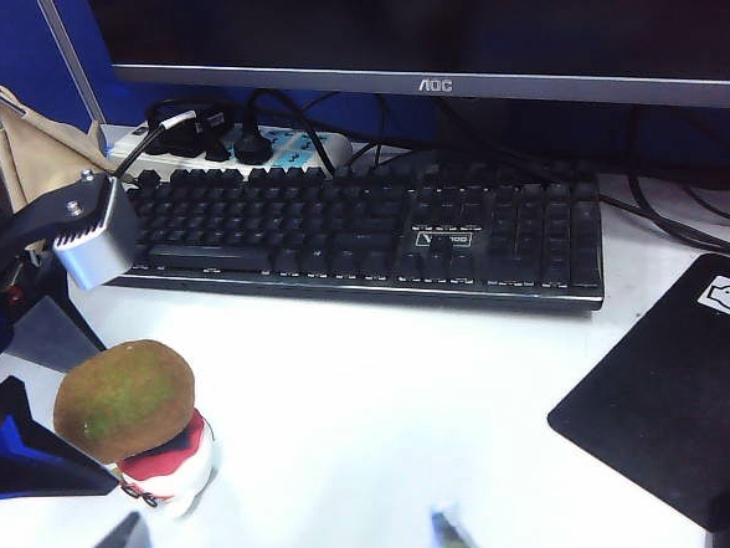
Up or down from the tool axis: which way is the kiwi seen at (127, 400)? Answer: down
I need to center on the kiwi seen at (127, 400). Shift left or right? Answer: left
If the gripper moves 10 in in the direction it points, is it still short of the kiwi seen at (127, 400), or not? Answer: nope
